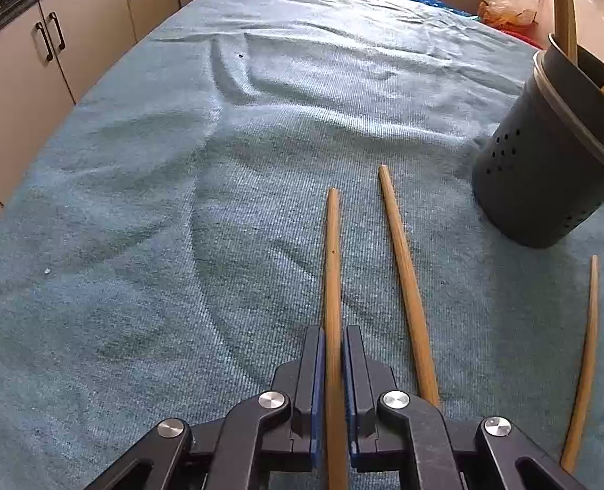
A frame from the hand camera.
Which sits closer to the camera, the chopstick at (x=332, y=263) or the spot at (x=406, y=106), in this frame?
the chopstick at (x=332, y=263)
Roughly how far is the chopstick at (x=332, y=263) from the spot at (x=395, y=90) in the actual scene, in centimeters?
15.7 centimeters
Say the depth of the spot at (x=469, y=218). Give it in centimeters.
16.4 centimeters
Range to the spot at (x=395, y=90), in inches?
8.6 inches
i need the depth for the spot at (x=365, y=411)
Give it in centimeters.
7.5 centimeters
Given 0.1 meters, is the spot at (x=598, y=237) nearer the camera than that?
no
